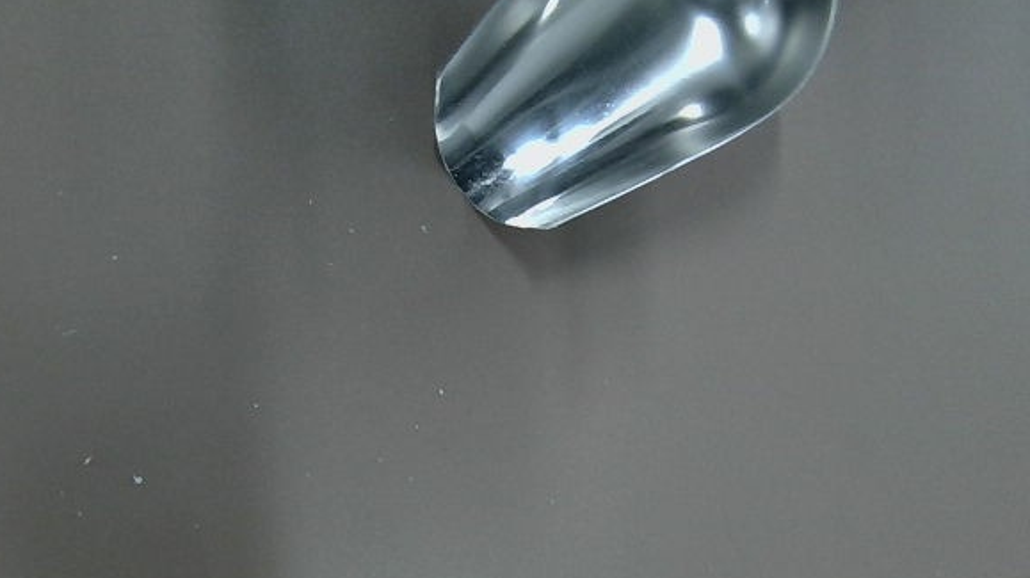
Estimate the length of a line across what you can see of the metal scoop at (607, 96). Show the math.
True span: about 12.7 cm
Endpoints: (434, 96), (792, 96)
Span in the image = 792 - 434 = 358 px
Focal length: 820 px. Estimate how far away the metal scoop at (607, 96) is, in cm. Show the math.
Distance from the camera = focal length * true span / span in the image = 820 * 12.7 / 358 = 29.1 cm
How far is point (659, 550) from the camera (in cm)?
33.0
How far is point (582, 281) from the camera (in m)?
0.322
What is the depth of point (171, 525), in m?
0.312
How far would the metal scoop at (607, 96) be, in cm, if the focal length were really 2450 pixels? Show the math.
Distance from the camera = focal length * true span / span in the image = 2450 * 12.7 / 358 = 86.9 cm
